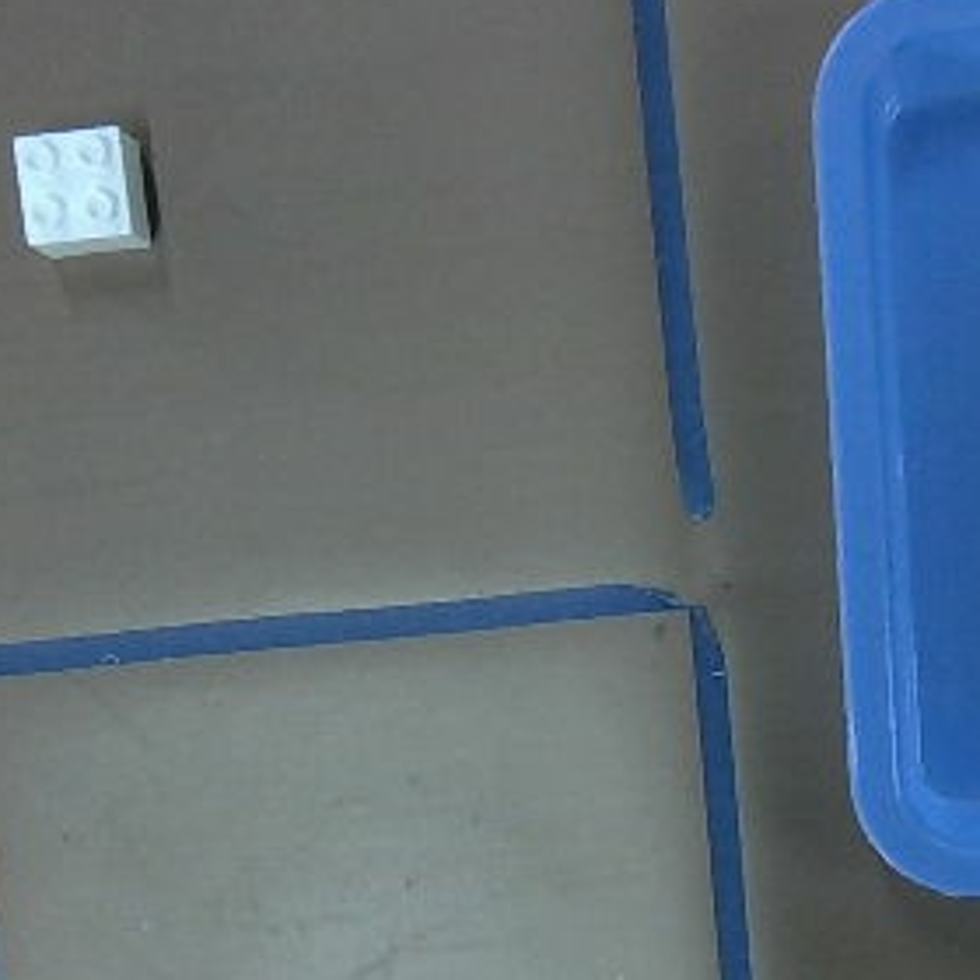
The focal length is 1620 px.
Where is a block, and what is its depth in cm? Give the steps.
Pixel: (78, 180)
Edges: (75, 132), (88, 251)
Size in pixels = √((88 - 75)² + (251 - 132)²) = 120 px
Physical size ≈ 3.4 cm
Distance = focal length × physical size / size in pixels = 1620 × 3.4 / 120 = 45.9 cm
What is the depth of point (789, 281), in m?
0.497
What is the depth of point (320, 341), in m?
0.501
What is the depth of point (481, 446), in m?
0.503
